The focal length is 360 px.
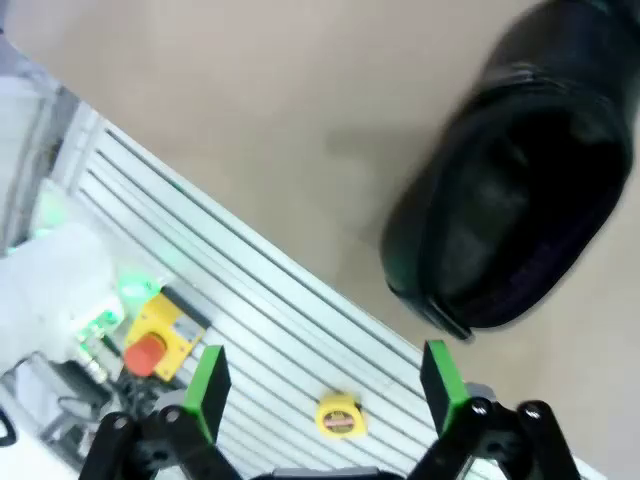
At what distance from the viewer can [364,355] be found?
41.5cm

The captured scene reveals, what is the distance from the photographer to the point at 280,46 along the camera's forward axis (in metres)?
0.209

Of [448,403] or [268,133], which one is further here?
[268,133]

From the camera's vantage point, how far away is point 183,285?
42.6cm

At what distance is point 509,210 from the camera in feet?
0.631

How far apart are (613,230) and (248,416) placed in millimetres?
481

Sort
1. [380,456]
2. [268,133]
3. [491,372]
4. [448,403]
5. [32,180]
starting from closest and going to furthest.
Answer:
[448,403] → [268,133] → [491,372] → [380,456] → [32,180]

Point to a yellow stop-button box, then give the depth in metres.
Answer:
(151,335), 0.373 metres

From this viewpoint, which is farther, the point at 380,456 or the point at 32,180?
the point at 32,180

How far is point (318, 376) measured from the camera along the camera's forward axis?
1.417ft

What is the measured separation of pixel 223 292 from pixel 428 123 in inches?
12.07

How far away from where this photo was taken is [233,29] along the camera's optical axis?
20.9cm

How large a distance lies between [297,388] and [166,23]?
42.0 cm

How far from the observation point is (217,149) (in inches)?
9.17

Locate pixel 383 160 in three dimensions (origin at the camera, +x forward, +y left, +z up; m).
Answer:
(0.219, -0.039, 0.055)

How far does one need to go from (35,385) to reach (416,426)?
68.5 centimetres

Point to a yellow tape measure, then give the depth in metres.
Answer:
(339, 414), 0.419 metres

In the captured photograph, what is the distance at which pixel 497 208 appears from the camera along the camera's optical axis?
19.4 centimetres

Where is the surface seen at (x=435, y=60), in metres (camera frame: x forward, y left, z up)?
(0.197, -0.071, 0.117)
